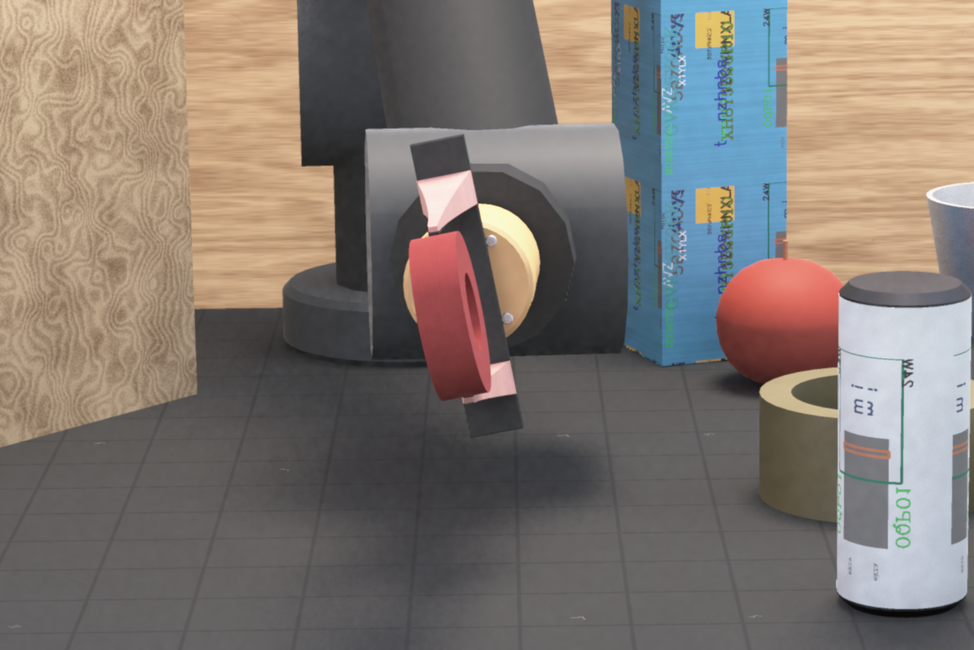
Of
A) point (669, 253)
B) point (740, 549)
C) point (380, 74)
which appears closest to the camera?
point (740, 549)

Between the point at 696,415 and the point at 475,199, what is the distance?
12.23 inches

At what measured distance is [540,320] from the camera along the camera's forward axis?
1.509m

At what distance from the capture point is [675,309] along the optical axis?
179.4cm

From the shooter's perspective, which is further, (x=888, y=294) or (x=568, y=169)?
(x=568, y=169)

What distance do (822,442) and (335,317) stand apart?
0.399 metres

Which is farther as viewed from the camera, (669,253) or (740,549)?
(669,253)

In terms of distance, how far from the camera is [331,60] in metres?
1.785

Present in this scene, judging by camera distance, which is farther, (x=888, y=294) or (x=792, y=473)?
(x=792, y=473)

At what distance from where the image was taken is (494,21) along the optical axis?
1.614 metres

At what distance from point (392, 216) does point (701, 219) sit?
311 mm

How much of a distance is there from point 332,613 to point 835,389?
0.311 metres

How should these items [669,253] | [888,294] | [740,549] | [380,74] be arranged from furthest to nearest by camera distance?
[669,253] > [380,74] > [740,549] > [888,294]

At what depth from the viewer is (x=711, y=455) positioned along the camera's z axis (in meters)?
1.614

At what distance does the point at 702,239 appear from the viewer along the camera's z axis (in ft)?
5.876

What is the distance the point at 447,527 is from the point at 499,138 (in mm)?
186

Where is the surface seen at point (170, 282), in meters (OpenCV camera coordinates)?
(-0.163, -0.022, 1.730)

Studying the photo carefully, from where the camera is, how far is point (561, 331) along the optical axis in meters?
1.546

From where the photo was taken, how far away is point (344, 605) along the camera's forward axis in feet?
4.542

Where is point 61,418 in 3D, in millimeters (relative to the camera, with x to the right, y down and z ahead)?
(-214, 47, 1681)

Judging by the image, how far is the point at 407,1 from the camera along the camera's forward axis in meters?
1.630

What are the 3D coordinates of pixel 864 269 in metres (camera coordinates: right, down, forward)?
(0.253, -0.038, 2.247)

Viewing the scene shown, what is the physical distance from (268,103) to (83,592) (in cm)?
85.7
